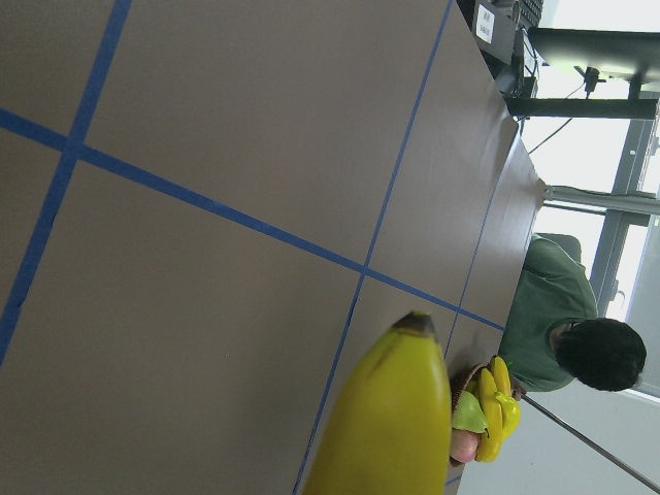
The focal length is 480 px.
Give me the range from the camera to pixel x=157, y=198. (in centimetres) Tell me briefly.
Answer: Along the camera's viewing axis, pixel x=157, y=198 is 35.7 centimetres out.
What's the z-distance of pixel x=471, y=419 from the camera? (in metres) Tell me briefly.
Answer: Pixel x=471, y=419 has a depth from the camera of 0.944 metres.
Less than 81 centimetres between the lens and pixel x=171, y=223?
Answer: Yes.
